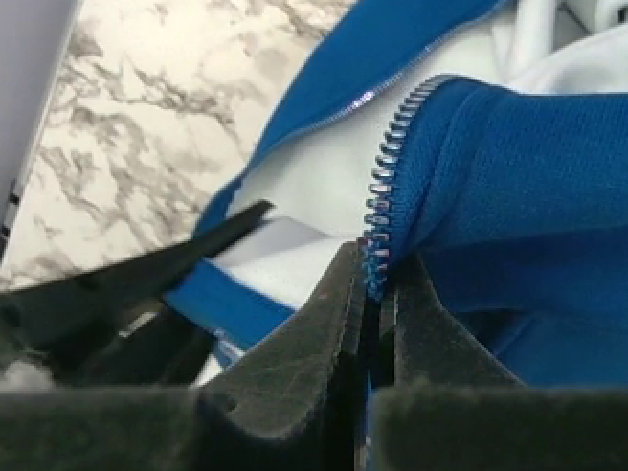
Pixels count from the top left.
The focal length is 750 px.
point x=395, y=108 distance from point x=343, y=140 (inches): 1.5
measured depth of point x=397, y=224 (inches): 4.8
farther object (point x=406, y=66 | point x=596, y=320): point x=406, y=66
